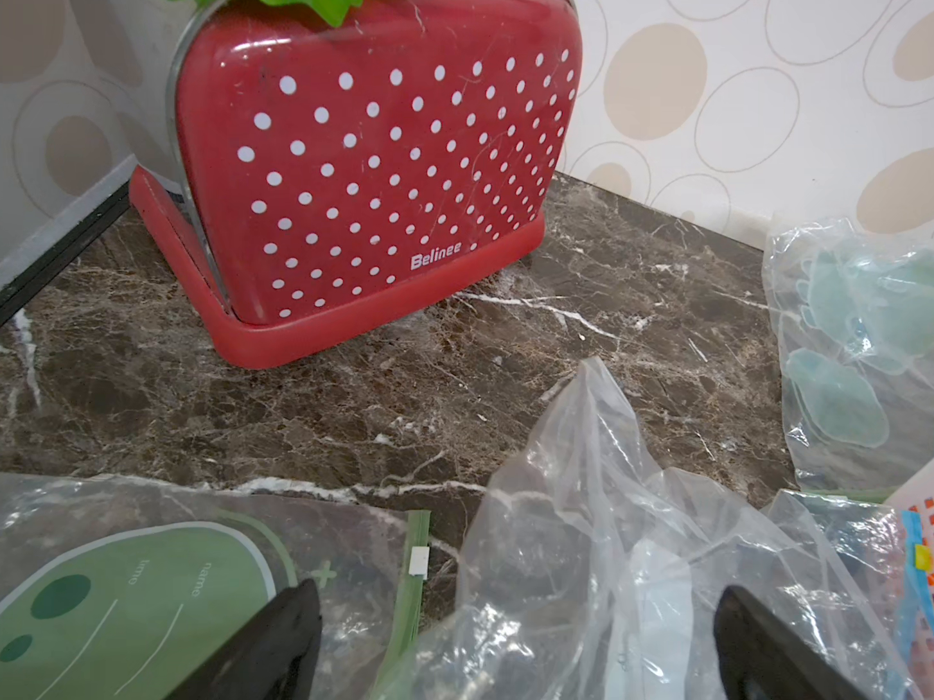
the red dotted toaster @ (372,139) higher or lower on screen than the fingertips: Higher.
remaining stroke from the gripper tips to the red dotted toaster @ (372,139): 17.0 centimetres.
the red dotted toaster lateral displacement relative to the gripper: Left: 6.7 centimetres.
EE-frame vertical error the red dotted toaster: Up: 8.6 centimetres.
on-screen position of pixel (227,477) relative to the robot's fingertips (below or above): Above.
